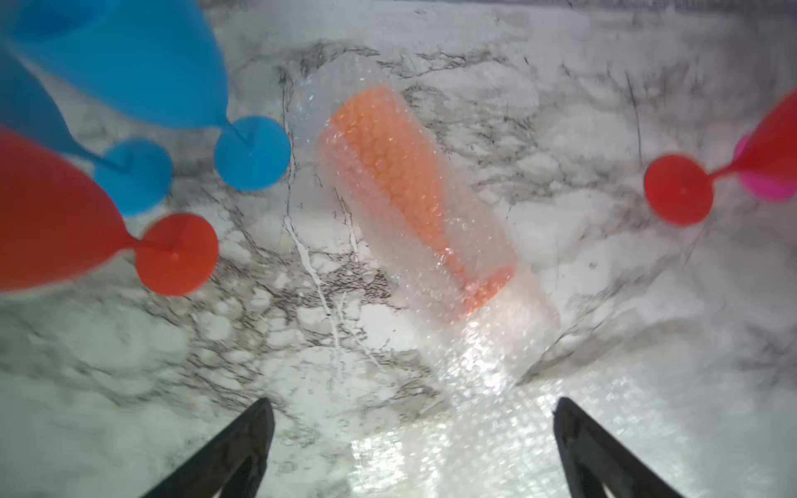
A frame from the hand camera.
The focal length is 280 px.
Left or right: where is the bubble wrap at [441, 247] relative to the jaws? My answer: right.
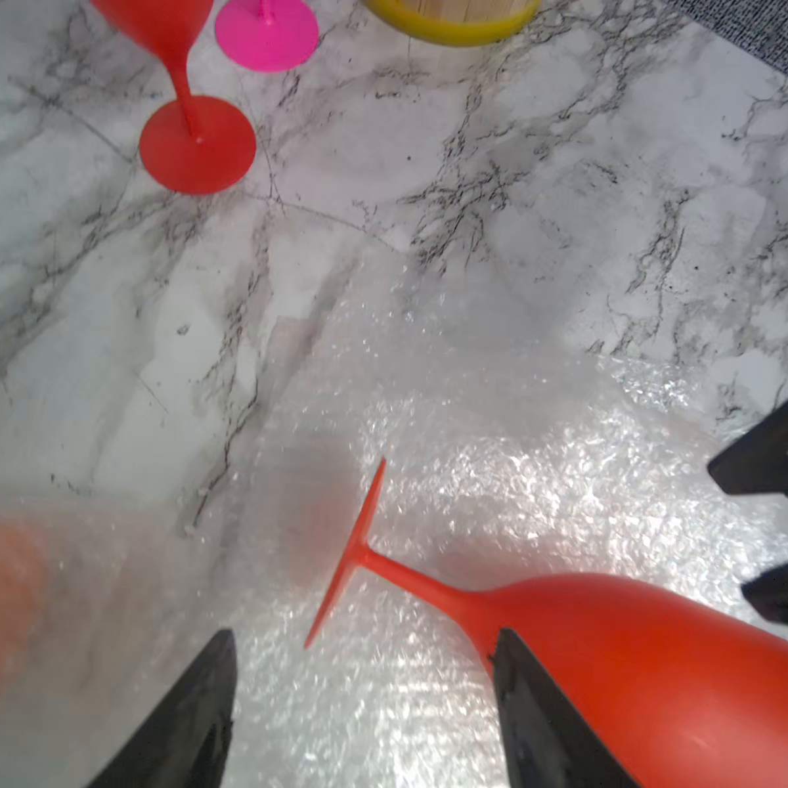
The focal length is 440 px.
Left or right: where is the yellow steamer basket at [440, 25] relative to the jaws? My answer: right.
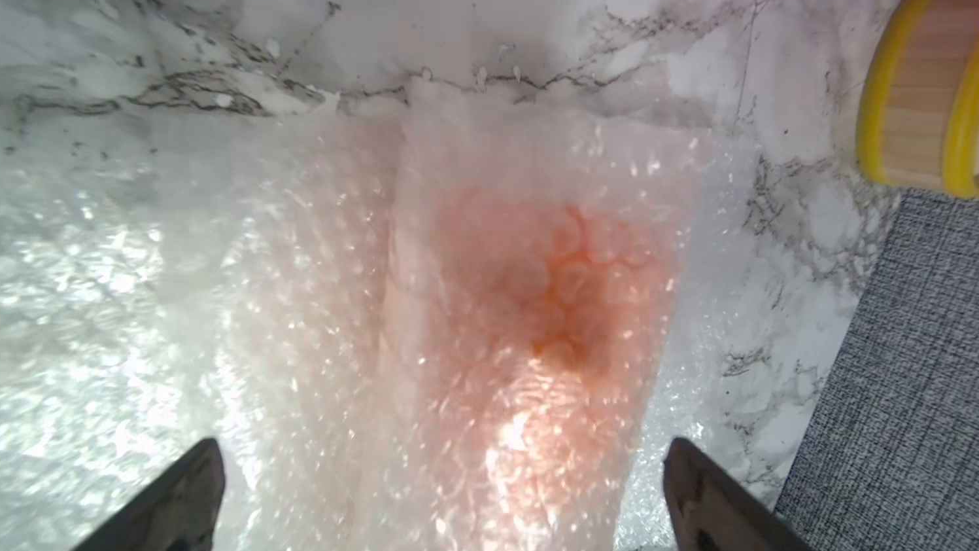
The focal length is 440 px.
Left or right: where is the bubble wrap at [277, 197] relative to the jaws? My answer: left.
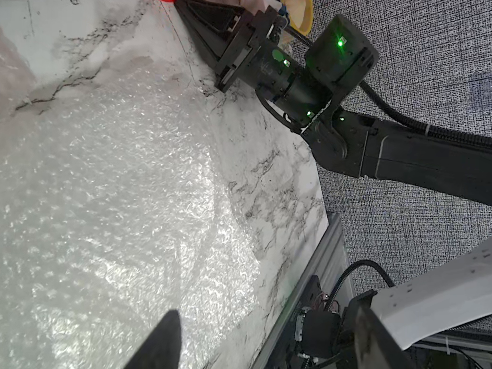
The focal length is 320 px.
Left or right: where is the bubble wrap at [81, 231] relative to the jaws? My answer: left.
